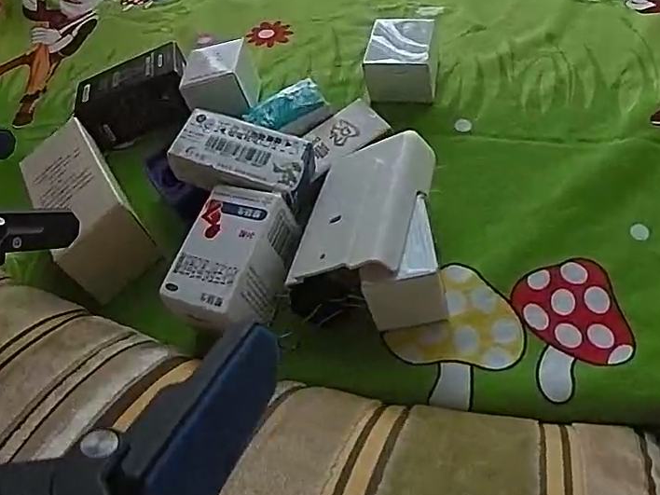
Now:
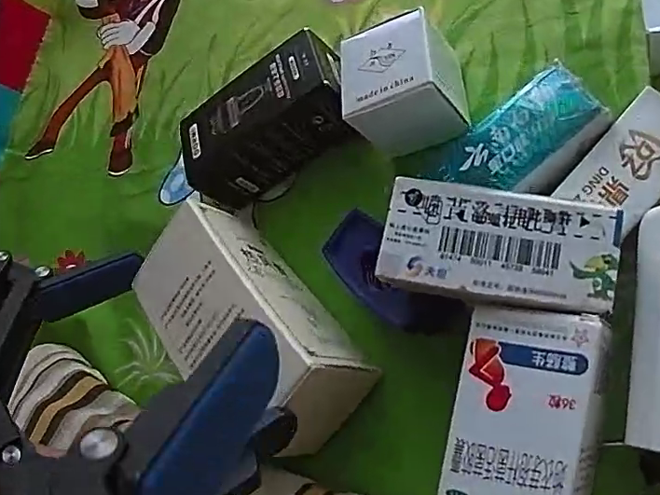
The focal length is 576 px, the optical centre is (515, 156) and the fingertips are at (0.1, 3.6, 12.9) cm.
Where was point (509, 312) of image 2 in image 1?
[234, 188]
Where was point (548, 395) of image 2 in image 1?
[240, 230]
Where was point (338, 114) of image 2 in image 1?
[177, 89]
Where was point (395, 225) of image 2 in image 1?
[186, 130]
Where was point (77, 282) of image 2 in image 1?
out of view
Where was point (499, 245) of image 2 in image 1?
[238, 148]
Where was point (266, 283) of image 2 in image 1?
[105, 168]
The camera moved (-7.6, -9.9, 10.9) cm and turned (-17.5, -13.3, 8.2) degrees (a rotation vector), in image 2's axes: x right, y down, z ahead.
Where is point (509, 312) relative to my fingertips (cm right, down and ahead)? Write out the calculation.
In image 1: (234, 188)
Lens distortion: large, but it mostly cancels out here
Corrected for the turn = (234, 188) rotated by (17.5, 13.3, -8.2) degrees = (376, 42)
Parallax in y = 42 - 312 = -270 px
Pixels from centre = 42 - 156 = -114 px
Depth = (focal length · move down - pixels from centre · move ahead) / parallax = (576 · (-9.9) - (-114) · 10.9) / (-270) = (-5702.4 - (-1242.6)) / (-270) = -4459.8 / (-270) = 16.5 cm
Right of the camera = (x - centre x) · depth / focal length = (509 - 515) · 16.5 / 576 = -0.2 cm
Down from the camera = (y - centre y) · depth / focal length = (312 - 156) · 16.5 / 576 = 4.5 cm
From the fingertips = (right, down, depth) - fingertips = (-0.2, 4.5, 16.5) - (0.1, 3.6, 12.9) = (-0.3, 0.9, 3.6) cm
Between the fingers? no
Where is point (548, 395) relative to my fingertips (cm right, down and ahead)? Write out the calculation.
In image 1: (240, 230)
Lens distortion: large, but it mostly cancels out here
Corrected for the turn = (240, 230) rotated by (17.5, 13.3, -8.2) degrees = (391, 80)
Parallax in y = 80 - 395 = -315 px
Pixels from centre = 80 - 156 = -76 px
Depth = (focal length · move down - pixels from centre · move ahead) / parallax = (576 · (-9.9) - (-76) · 10.9) / (-315) = (-5702.4 - (-828.4)) / (-315) = -4874 / (-315) = 15.5 cm
Right of the camera ≈ 1.0 cm
Down from the camera ≈ 6.9 cm
From the fingertips = (right, down, depth) - fingertips = (1.0, 6.9, 15.5) - (0.1, 3.6, 12.9) = (0.9, 3.3, 2.6) cm
Between the fingers? no
